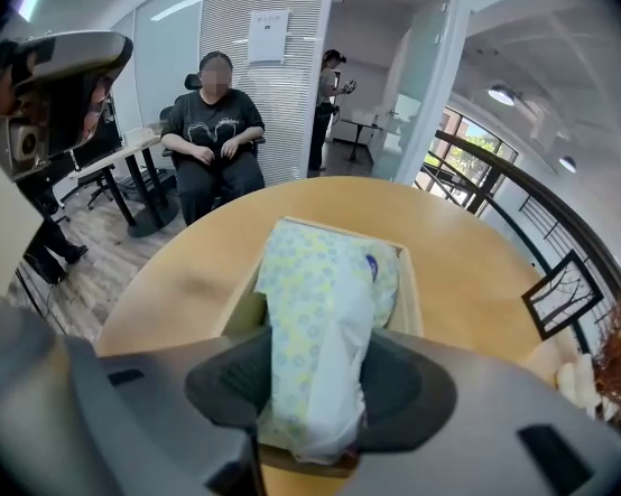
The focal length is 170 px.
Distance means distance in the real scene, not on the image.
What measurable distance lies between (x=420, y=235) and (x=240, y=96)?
45.17 inches

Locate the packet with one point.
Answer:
[324,319]

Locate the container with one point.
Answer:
[409, 286]

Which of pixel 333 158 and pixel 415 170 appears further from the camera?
pixel 333 158

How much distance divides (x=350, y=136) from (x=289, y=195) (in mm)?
4160

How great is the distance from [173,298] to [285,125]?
1494 millimetres

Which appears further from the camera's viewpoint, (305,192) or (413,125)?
(413,125)

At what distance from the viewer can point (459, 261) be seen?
0.249m

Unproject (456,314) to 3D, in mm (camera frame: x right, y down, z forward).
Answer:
(202, 93, 180)

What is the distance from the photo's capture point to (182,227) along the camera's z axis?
1237 millimetres

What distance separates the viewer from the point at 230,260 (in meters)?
0.204

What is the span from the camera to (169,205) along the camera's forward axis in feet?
4.568

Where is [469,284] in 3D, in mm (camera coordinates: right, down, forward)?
(265, 63, 214)

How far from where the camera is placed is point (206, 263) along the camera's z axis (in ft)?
0.644

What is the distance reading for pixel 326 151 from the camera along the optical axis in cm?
296.2

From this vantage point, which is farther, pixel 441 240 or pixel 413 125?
pixel 413 125

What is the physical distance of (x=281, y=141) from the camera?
4.271 ft

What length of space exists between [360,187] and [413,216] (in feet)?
0.457

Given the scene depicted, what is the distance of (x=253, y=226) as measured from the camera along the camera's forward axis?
248mm
